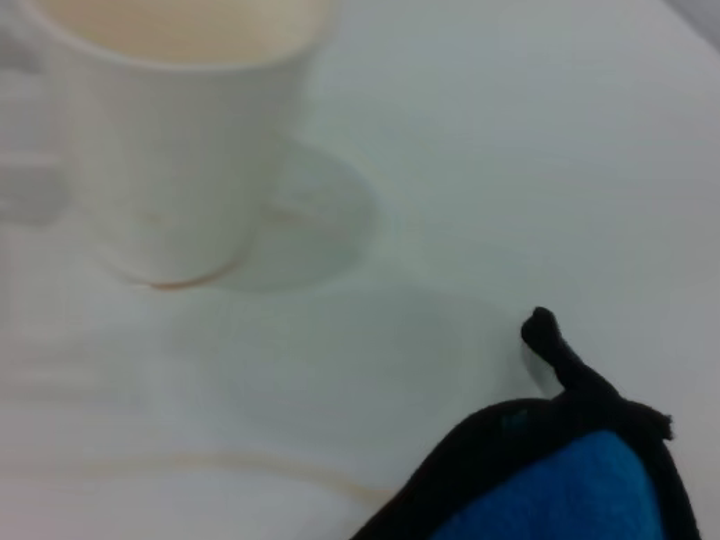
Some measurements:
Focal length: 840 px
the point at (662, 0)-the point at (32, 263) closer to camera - The point at (32, 263).
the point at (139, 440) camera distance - 0.189 m.
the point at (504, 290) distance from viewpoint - 0.238 m.
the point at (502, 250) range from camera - 0.248 m.
